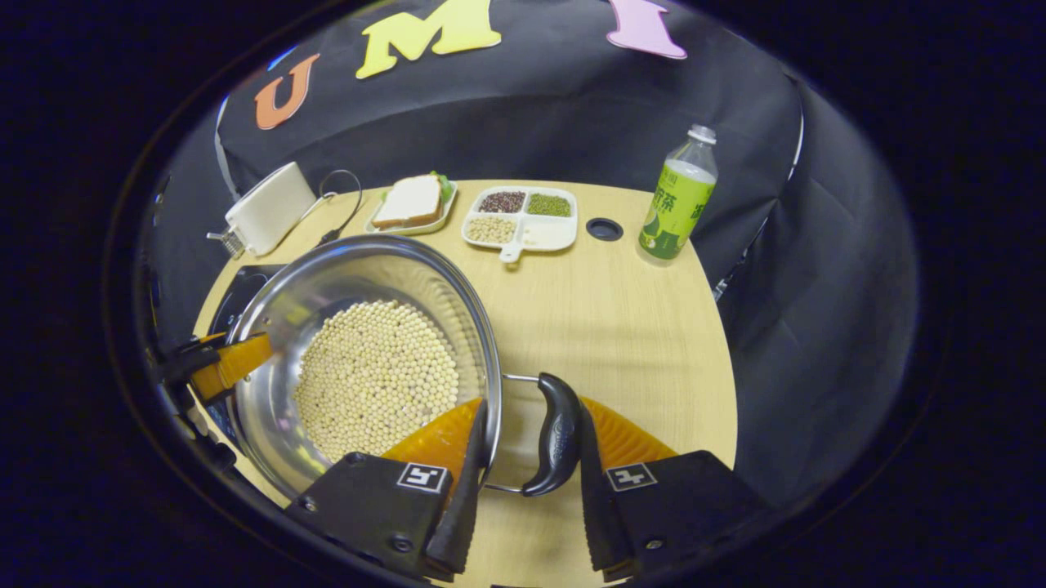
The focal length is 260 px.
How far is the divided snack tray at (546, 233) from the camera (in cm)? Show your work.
Physical size ≈ 16.8 cm
Edges: (462, 224), (577, 224)
Size in pixels = 577 - 462 = 115 px
Depth = focal length × physical size / size in pixels = 260 × 16.8 / 115 = 38.0 cm
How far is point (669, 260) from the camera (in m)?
0.313
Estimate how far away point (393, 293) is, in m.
0.215
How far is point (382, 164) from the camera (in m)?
0.527
